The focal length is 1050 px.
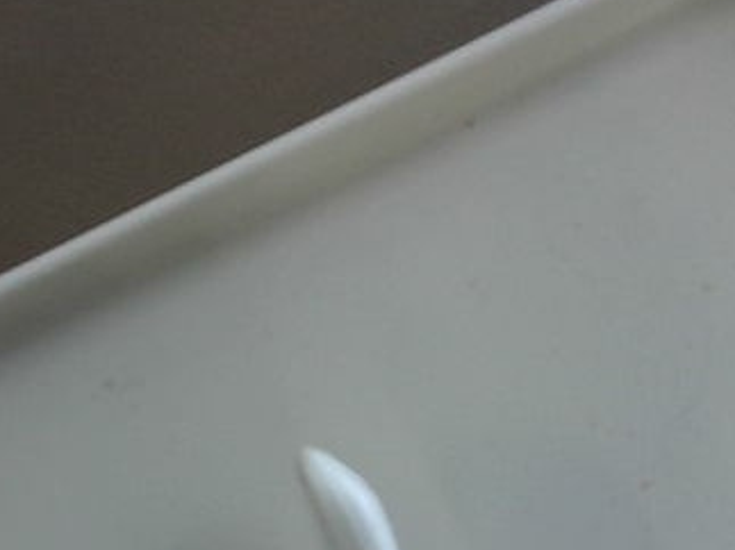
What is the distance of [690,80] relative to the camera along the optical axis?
0.17 meters

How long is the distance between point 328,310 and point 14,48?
66mm

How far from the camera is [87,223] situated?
166mm

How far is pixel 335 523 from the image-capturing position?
6.55 inches

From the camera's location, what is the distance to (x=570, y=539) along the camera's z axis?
0.17m

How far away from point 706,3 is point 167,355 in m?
0.10

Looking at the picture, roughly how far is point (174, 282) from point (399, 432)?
43 millimetres

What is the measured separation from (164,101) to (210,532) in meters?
0.07

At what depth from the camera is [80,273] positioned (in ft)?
0.53

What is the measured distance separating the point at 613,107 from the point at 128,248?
0.08m

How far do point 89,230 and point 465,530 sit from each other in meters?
0.08

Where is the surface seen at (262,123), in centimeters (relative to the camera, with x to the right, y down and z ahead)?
(-1.7, -2.4, 16.8)

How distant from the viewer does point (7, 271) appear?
165 mm

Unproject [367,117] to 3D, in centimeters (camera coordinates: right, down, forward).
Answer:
(0.0, -2.4, 15.9)

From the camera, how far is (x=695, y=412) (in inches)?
6.72

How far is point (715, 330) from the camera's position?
17.1 cm

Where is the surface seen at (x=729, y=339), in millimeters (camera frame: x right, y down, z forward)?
(57, 10, 171)

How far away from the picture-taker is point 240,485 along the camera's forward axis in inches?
6.52
